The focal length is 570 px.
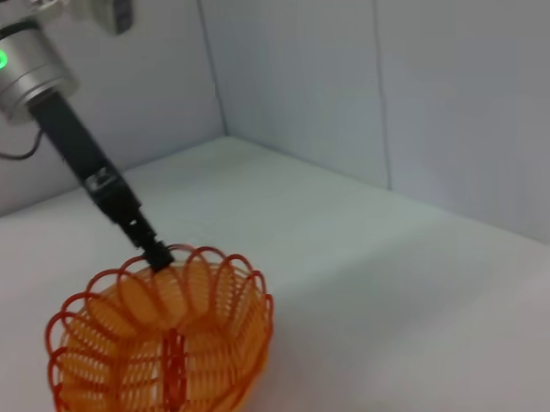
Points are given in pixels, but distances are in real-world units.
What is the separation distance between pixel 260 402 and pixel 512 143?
296 millimetres

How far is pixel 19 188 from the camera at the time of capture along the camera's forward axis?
81.9cm

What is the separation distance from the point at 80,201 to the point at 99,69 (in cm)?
19.5

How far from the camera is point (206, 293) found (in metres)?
0.44

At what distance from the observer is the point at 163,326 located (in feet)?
1.42

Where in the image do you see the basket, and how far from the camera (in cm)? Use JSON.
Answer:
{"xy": [161, 354], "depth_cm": 41.4}

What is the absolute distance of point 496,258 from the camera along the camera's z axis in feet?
1.60

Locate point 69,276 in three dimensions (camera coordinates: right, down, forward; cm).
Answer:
(-21.6, 7.4, 60.7)

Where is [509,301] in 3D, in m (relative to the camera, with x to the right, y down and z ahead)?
(0.178, 0.072, 0.434)

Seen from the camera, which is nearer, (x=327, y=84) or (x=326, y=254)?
(x=326, y=254)

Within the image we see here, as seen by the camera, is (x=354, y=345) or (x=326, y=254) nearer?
(x=354, y=345)

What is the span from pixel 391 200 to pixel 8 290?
1.370 ft

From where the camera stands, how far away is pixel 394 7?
0.54m

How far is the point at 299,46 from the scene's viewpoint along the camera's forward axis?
2.294 feet

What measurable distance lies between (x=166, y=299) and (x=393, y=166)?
30.8 cm

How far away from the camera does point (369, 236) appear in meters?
0.56

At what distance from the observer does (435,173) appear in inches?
22.66

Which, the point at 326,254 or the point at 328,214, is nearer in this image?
the point at 326,254
